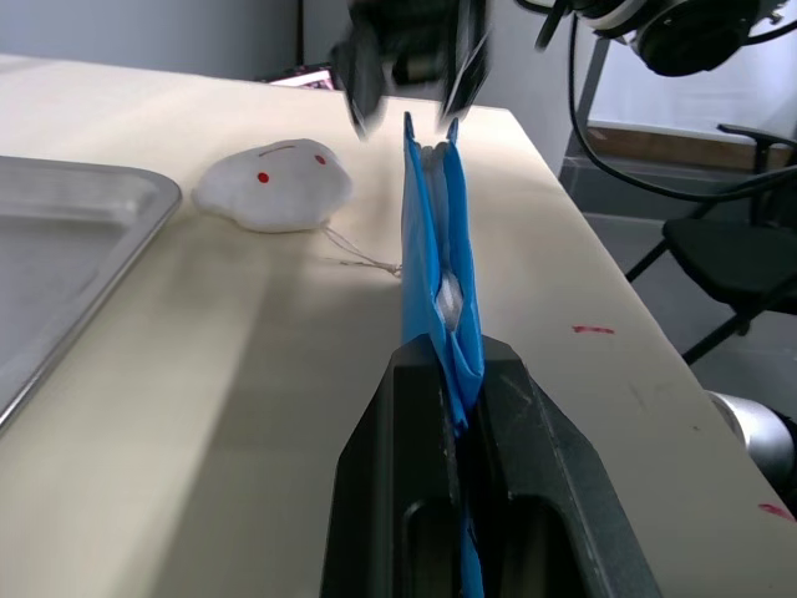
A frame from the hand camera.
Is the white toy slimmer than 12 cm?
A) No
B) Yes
B)

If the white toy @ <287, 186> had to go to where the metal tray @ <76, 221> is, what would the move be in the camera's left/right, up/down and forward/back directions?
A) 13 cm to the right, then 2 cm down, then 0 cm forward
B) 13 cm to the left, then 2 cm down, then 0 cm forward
B)

